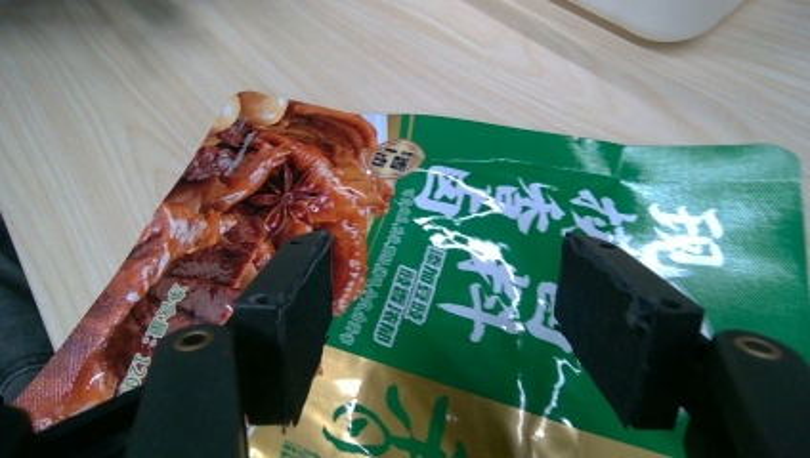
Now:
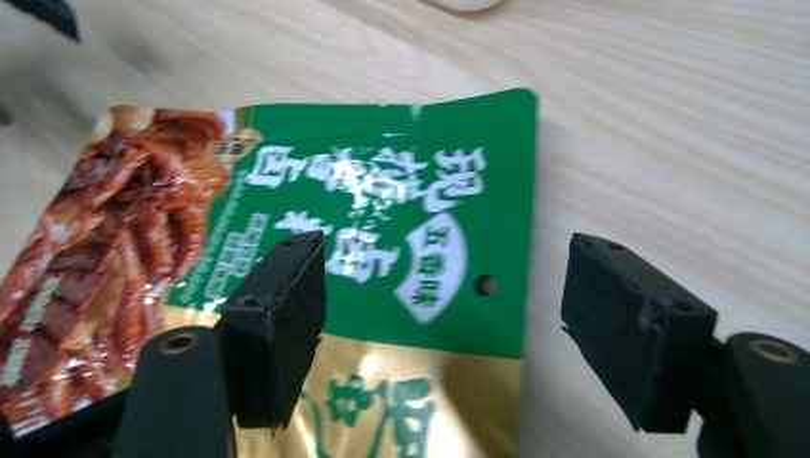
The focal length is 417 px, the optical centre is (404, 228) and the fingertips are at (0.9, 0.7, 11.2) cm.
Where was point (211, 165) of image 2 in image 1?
[367, 177]
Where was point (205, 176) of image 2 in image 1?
[360, 190]
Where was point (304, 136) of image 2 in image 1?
[478, 160]
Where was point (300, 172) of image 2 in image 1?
[483, 204]
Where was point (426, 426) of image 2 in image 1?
out of view
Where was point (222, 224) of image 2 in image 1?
[387, 253]
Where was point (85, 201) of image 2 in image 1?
[210, 197]
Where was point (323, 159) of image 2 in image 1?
[510, 192]
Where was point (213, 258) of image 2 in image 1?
[378, 294]
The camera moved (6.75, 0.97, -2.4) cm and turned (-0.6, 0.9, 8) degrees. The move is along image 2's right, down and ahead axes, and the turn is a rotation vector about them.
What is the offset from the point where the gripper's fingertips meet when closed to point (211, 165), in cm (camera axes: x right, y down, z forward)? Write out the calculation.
Match in image 1: (367, 177)
Lens distortion: small
Without the rotation = (367, 177) rotated by (0.6, -0.9, -8) degrees = (353, 179)
Disparity in x = 353 - 211 = 142 px
Pixels from centre = 353 - 404 = -51 px
Depth = (focal length * move right - pixels from centre * move ahead) / disparity = (417 * 6.75 - (-51) * (-2.4)) / 142 = (2814.75 - 122.4) / 142 = 2692.35 / 142 = 19.0 cm
Right of the camera = (x - centre x) * depth / focal length = (211 - 404) * 19.0 / 417 = -8.8 cm
Down from the camera = (y - centre y) * depth / focal length = (165 - 228) * 19.0 / 417 = -2.9 cm
From the fingertips = (right, down, depth) - fingertips = (-8.8, -2.9, 19.0) - (0.9, 0.7, 11.2) = (-9.7, -3.6, 7.8) cm
Would closing now pinch that exact spot? no
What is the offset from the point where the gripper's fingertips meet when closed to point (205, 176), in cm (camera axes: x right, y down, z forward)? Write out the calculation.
Match in image 1: (360, 190)
Lens distortion: small
Without the rotation = (360, 190) rotated by (0.6, -0.9, -8) degrees = (348, 193)
Disparity in x = 348 - 205 = 143 px
Pixels from centre = 348 - 404 = -56 px
Depth = (focal length * move right - pixels from centre * move ahead) / disparity = (417 * 6.75 - (-56) * (-2.4)) / 143 = (2814.75 - 134.4) / 143 = 2680.35 / 143 = 18.7 cm
Right of the camera = (x - centre x) * depth / focal length = (205 - 404) * 18.7 / 417 = -8.9 cm
Down from the camera = (y - centre y) * depth / focal length = (176 - 228) * 18.7 / 417 = -2.3 cm
From the fingertips = (right, down, depth) - fingertips = (-8.9, -2.3, 18.7) - (0.9, 0.7, 11.2) = (-9.8, -3.0, 7.5) cm
Would closing now pinch that exact spot? no
